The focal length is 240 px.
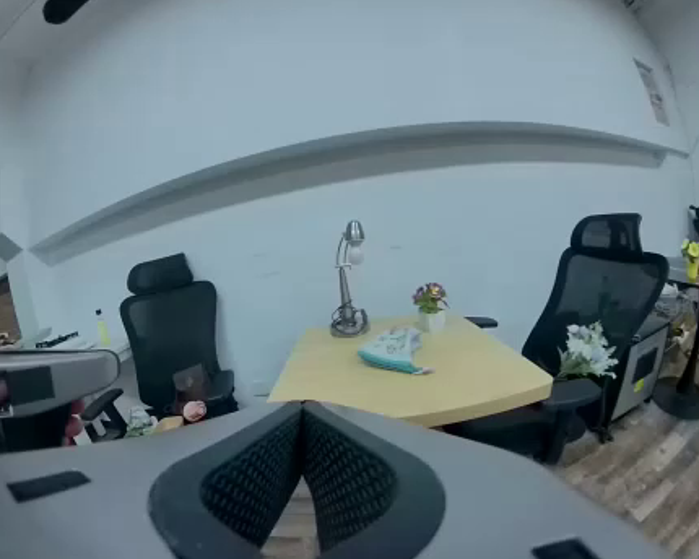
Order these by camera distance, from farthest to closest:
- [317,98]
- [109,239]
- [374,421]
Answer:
[109,239]
[317,98]
[374,421]

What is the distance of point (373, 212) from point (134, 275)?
121.5 centimetres

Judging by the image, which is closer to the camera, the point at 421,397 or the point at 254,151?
the point at 421,397

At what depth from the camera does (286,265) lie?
3.662 feet

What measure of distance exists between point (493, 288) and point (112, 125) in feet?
7.038

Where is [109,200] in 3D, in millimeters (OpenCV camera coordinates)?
(-1175, -410, 837)

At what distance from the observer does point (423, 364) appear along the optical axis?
58.9cm

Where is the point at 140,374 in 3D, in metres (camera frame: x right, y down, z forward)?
(-0.983, 0.468, 0.867)

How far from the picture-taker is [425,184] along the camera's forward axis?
1.107m

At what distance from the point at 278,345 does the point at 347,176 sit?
882mm

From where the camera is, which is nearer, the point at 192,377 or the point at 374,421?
the point at 374,421

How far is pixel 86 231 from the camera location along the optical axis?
96.6cm

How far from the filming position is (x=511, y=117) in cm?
94.4

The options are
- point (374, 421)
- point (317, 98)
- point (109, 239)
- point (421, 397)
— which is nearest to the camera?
point (374, 421)

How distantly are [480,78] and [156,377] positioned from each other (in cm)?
205.7

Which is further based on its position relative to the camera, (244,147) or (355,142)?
(355,142)

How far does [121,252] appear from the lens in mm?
1014

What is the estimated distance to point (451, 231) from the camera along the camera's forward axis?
114.8cm

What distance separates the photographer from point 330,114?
89.0 cm

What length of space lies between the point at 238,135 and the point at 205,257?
60.0 cm

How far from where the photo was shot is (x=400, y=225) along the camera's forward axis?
3.701 ft

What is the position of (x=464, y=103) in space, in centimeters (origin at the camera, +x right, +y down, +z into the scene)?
(52.8, -76.2, 92.2)

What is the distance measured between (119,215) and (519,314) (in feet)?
7.489
